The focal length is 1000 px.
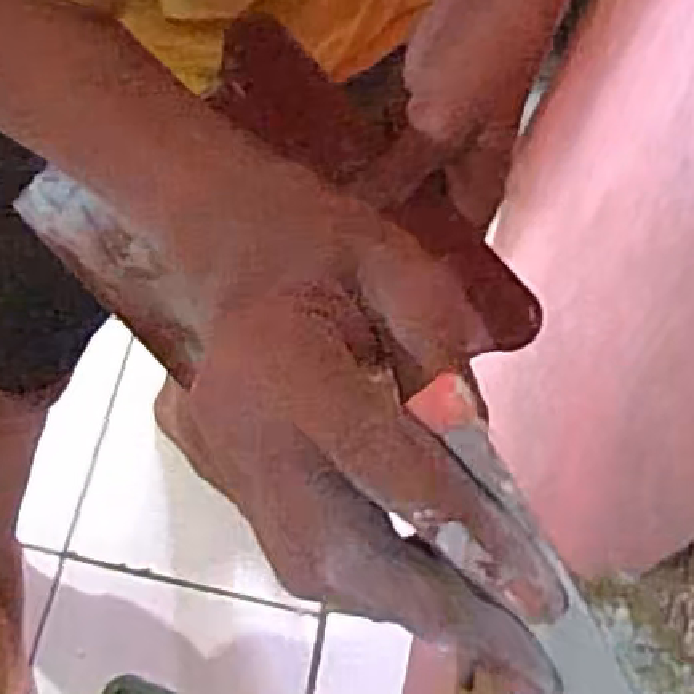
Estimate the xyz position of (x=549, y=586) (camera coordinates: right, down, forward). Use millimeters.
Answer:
(35, 43, 184)

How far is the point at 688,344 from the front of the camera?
0.515 m

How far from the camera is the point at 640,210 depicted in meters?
0.644

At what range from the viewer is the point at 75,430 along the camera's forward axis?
3.785 feet

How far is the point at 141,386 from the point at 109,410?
0.060 metres

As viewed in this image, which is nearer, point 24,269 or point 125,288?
point 125,288

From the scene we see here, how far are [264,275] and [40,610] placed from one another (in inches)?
30.35

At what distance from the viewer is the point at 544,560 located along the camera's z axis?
0.186m

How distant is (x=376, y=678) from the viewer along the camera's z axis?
103.8cm

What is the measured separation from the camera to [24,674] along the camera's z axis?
1.026 m

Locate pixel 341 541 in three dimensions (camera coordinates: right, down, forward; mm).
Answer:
(-2, 43, 221)

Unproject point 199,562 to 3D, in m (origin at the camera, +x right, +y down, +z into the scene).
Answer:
(-0.167, 0.238, 1.103)

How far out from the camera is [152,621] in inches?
41.32

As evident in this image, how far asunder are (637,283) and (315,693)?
0.633m

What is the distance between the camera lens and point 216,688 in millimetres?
1039

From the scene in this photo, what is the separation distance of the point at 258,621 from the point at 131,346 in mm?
375

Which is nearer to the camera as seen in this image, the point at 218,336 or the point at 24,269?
the point at 218,336

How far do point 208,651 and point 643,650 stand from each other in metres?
0.937

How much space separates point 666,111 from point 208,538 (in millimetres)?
695

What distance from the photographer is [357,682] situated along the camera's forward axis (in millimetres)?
1044
